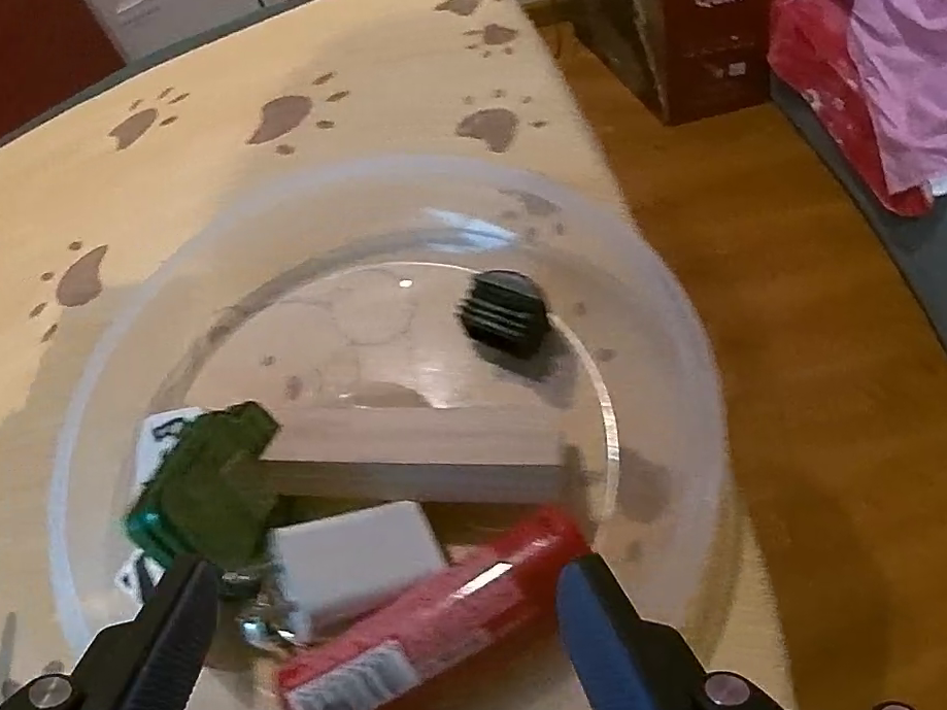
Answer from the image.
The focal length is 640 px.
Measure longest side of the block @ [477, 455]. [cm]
Roughly 9.1 cm.

